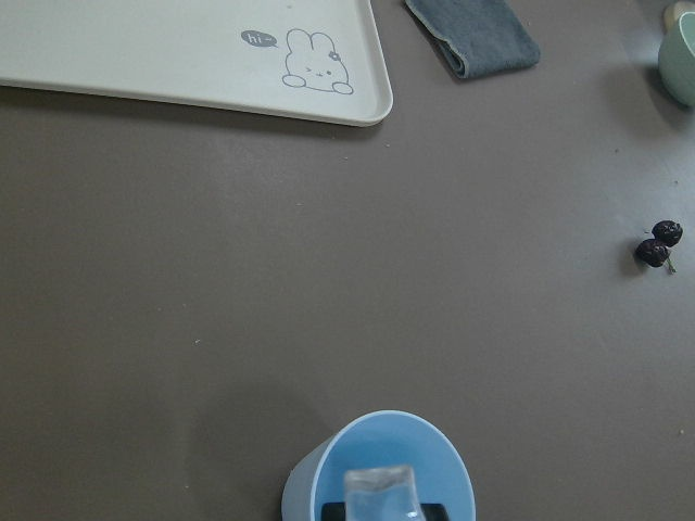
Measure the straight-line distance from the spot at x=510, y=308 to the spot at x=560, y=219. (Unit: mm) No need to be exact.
From the spot at x=510, y=308 to the spot at x=560, y=219 it is 116 mm.

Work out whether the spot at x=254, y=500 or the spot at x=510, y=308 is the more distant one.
Checking the spot at x=254, y=500 against the spot at x=510, y=308, the farther from the camera turns out to be the spot at x=510, y=308.

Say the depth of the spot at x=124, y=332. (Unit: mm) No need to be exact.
The spot at x=124, y=332 has a depth from the camera of 274 mm.

